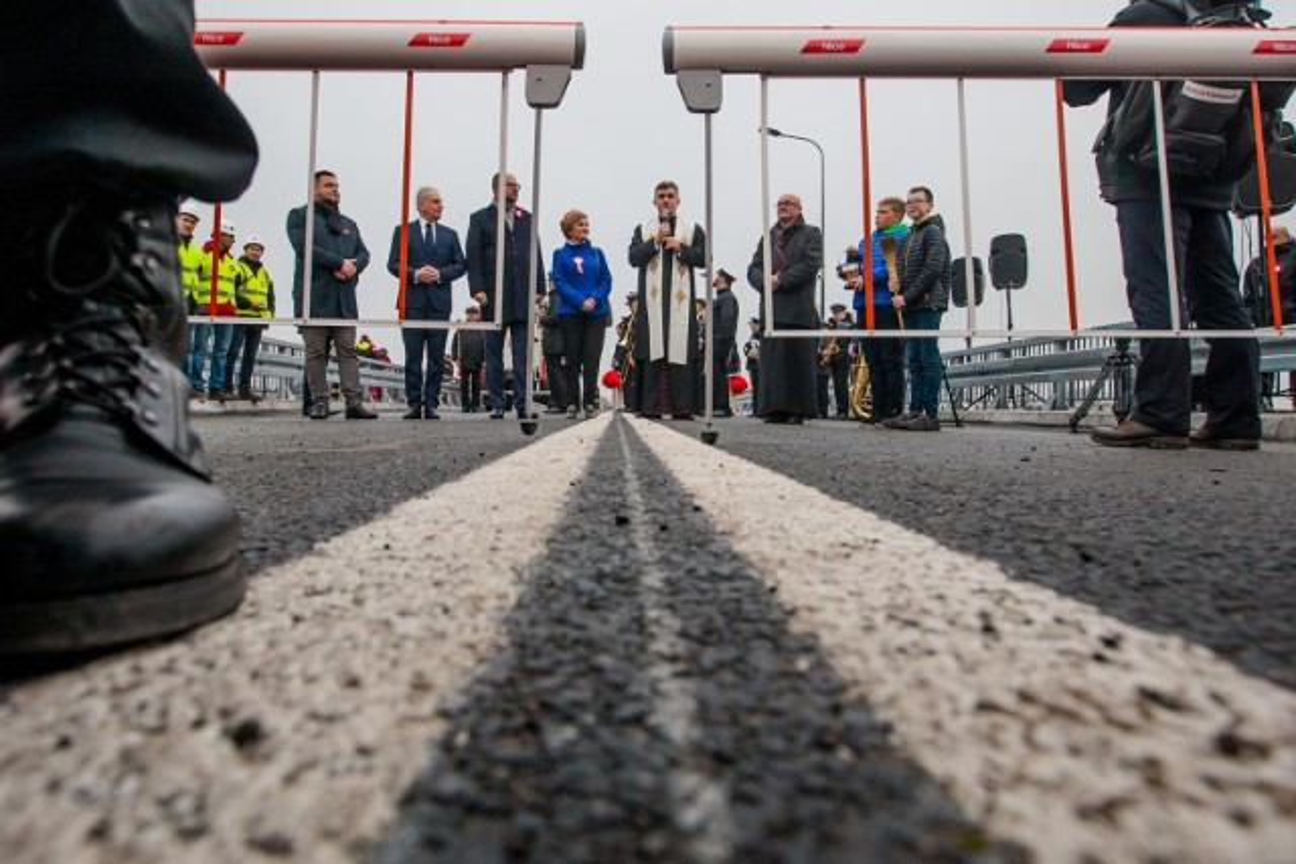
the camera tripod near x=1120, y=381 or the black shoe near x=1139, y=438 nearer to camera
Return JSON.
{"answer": "black shoe"}
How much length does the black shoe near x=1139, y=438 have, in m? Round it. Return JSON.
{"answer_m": 0.28}
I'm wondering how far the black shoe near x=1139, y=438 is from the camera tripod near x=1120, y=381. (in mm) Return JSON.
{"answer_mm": 2116}
